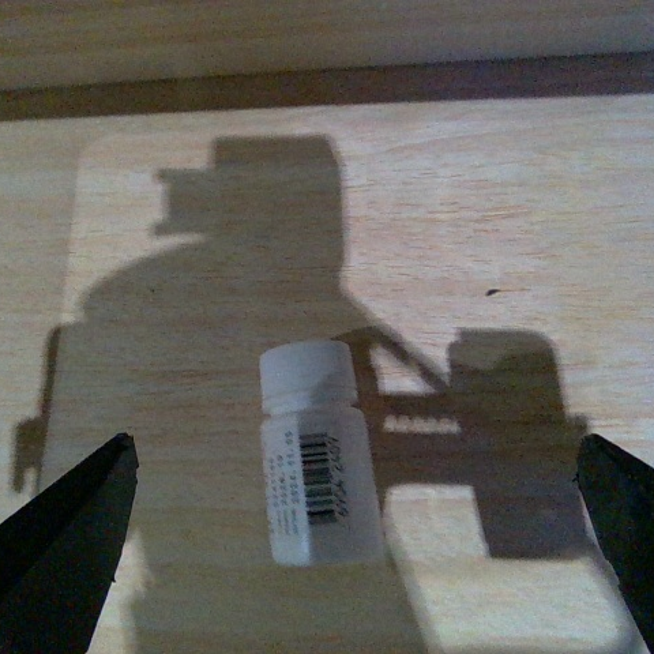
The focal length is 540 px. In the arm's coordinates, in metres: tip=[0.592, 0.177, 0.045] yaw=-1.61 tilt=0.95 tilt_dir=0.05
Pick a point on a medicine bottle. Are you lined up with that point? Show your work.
Medicine bottle: pixel (316, 457)
Spot straight below the gripper: (357, 483)
Gap right in the image ≈ -0.009 m
Gap up in the image ≈ 0.006 m
Image right, in the arm's axes = (cos(yaw), sin(yaw)) = (cos(-1.61), sin(-1.61)) = (-0.039, -0.999)
Image up, in the arm's axes = (-sin(yaw), cos(yaw)) = (0.999, -0.039)
Move = gap right × image right + gap up × image up = -0.009 × (-0.039, -0.999) + 0.006 × (0.999, -0.039) = (0.006, 0.009) m
Goal = tip + move = (0.592, 0.177) + (0.006, 0.009) = (0.598, 0.186) m
Distance to move = √(0.006² + 0.009²) = 0.011 m
Lined up (within 0.02 m)? 0.011 < 0.02, so yes
